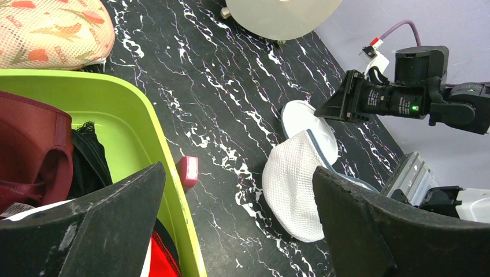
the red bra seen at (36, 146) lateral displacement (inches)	left: 6.8
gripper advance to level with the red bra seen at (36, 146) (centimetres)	4.9
